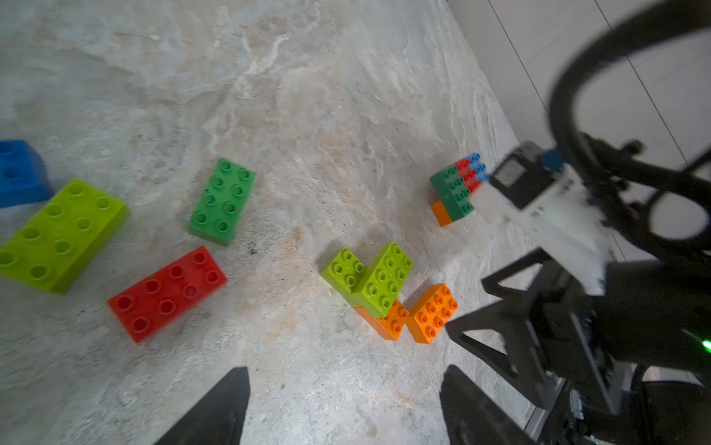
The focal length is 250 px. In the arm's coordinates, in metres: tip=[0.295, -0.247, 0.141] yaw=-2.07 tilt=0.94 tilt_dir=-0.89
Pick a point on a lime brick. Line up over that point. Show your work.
Lime brick: at (63, 234)
Going straight down, the gripper lands at: (272, 354)
Error right in the picture ≈ -0.136 m
Error up in the picture ≈ 0.068 m
Picture right, in the arm's axes = (cos(yaw), sin(yaw)) = (cos(-2.07), sin(-2.07)) = (-0.479, -0.878)
Picture up, in the arm's axes = (-sin(yaw), cos(yaw)) = (0.878, -0.479)
Move = error right × picture right + error up × picture up = -0.136 × (-0.479, -0.878) + 0.068 × (0.878, -0.479) = (0.125, 0.087) m
Goal = tip + move = (0.295, -0.247) + (0.125, 0.087) = (0.420, -0.160) m
Length of the move = √(0.125² + 0.087²) = 0.152 m
Lined up before the move (within 0.02 m)? 0.152 ≥ 0.02, so no
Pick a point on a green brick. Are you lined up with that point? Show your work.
Green brick: at (223, 201)
Going straight down, the gripper lands at: (272, 354)
Error right in the picture ≈ -0.054 m
Error up in the picture ≈ 0.108 m
Picture right, in the arm's axes = (cos(yaw), sin(yaw)) = (cos(-2.07), sin(-2.07)) = (-0.479, -0.878)
Picture up, in the arm's axes = (-sin(yaw), cos(yaw)) = (0.878, -0.479)
Move = error right × picture right + error up × picture up = -0.054 × (-0.479, -0.878) + 0.108 × (0.878, -0.479) = (0.121, -0.004) m
Goal = tip + move = (0.295, -0.247) + (0.121, -0.004) = (0.416, -0.251) m
Length of the move = √(0.121² + (-0.004)²) = 0.121 m
Lined up (within 0.02 m)? 0.121 ≥ 0.02, so no
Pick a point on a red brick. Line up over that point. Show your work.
Red brick: at (167, 293)
Going straight down, the gripper lands at: (272, 354)
Error right in the picture ≈ -0.077 m
Error up in the picture ≈ 0.039 m
Picture right, in the arm's axes = (cos(yaw), sin(yaw)) = (cos(-2.07), sin(-2.07)) = (-0.479, -0.878)
Picture up, in the arm's axes = (-sin(yaw), cos(yaw)) = (0.878, -0.479)
Move = error right × picture right + error up × picture up = -0.077 × (-0.479, -0.878) + 0.039 × (0.878, -0.479) = (0.071, 0.049) m
Goal = tip + move = (0.295, -0.247) + (0.071, 0.049) = (0.366, -0.198) m
Length of the move = √(0.071² + 0.049²) = 0.086 m
Lined up before the move (within 0.02 m)? 0.086 ≥ 0.02, so no
